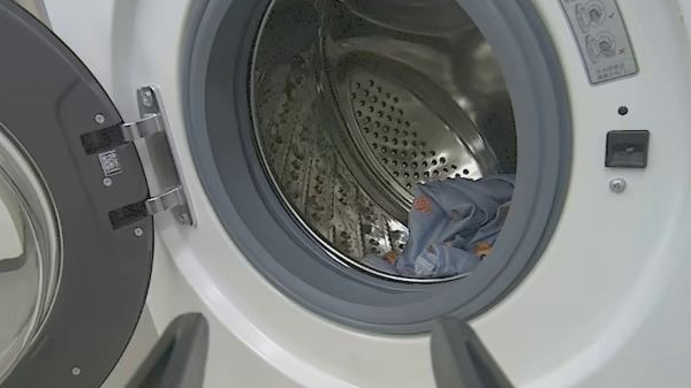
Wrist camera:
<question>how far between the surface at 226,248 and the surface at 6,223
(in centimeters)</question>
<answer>19.7 cm</answer>
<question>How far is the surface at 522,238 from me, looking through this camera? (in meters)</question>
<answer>0.387 m</answer>
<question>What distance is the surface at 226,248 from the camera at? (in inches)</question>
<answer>21.7 in</answer>
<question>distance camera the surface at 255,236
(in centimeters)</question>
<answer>53.0 cm</answer>
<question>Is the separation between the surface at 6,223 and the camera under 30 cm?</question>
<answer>no</answer>
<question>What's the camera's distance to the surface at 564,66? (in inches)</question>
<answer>13.3 in</answer>
